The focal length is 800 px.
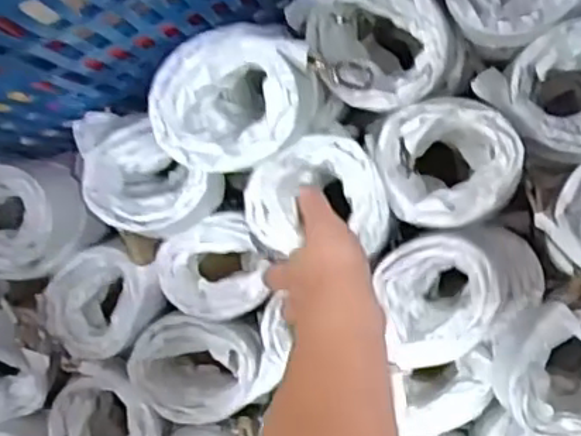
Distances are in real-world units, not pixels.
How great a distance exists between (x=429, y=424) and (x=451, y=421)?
0.021 meters

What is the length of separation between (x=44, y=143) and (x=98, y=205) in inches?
6.09

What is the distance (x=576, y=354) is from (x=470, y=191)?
7.65 inches

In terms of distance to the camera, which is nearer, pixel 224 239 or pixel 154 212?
pixel 154 212

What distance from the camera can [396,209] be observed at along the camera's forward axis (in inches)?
21.79

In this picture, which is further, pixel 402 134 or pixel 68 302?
pixel 68 302

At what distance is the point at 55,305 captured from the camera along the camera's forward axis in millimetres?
691

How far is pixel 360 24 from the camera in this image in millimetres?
596

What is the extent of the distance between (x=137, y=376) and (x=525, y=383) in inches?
12.34

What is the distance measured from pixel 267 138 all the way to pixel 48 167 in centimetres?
23.0

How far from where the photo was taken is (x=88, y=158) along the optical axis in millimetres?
633

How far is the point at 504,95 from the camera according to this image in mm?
535

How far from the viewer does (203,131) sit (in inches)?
21.56

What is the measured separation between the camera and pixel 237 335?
0.669m

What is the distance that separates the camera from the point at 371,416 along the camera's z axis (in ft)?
1.305

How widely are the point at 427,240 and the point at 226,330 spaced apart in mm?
205

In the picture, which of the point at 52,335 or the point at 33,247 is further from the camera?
the point at 52,335

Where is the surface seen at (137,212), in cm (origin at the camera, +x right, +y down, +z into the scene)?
(-11.6, -0.4, 62.5)

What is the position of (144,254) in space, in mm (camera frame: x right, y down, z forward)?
(-118, 30, 663)

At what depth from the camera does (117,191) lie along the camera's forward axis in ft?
2.122

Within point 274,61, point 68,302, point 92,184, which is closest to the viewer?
point 274,61

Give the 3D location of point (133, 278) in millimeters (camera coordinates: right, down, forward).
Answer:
(-126, 49, 658)

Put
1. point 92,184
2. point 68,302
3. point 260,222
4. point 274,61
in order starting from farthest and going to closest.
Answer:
1. point 68,302
2. point 92,184
3. point 260,222
4. point 274,61
